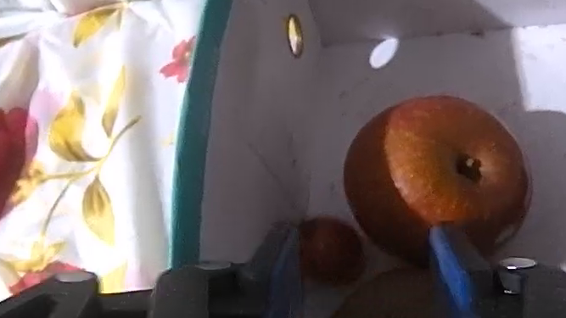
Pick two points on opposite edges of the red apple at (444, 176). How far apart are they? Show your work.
Physical span ≈ 6.6 cm
Edge pixels: (344, 193), (524, 164)
Apparent span = √((524 - 344)² + (193 - 164)²) = 182 px
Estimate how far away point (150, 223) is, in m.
0.274
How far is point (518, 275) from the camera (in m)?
0.101
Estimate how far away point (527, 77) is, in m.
0.293
